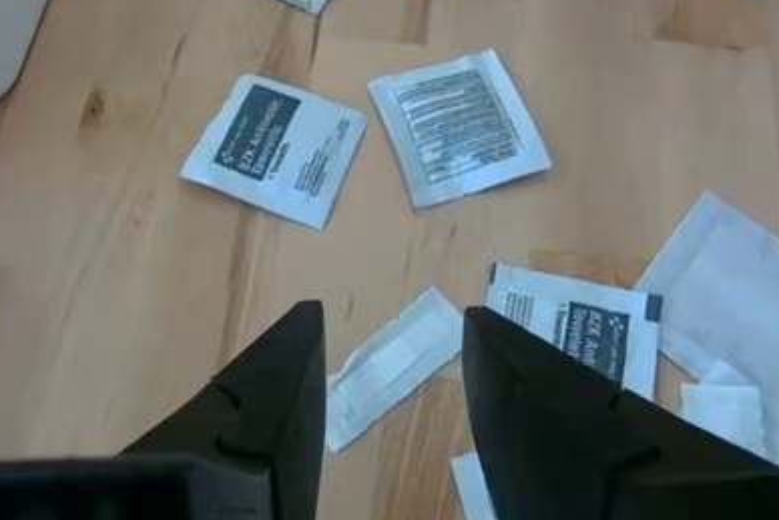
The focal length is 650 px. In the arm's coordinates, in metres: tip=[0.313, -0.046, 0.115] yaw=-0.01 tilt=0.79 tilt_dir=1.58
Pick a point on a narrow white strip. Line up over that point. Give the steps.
Narrow white strip: at (388, 366)
Where the gripper would land: (380, 424)
Gap right in the image ≈ 0.003 m
Gap up in the image ≈ 0.018 m
Image right, in the arm's axes = (cos(yaw), sin(yaw)) = (cos(-0.01), sin(-0.01)) = (1.000, -0.010)
Image up, in the arm's axes = (-sin(yaw), cos(yaw)) = (0.010, 1.000)
Move = gap right × image right + gap up × image up = 0.003 × (1.000, -0.010) + 0.018 × (0.010, 1.000) = (0.003, 0.018) m
Goal = tip + move = (0.313, -0.046) + (0.003, 0.018) = (0.316, -0.028) m
Length of the move = √(0.003² + 0.018²) = 0.018 m
Already lined up (within 0.02 m)? 0.018 < 0.02, so yes
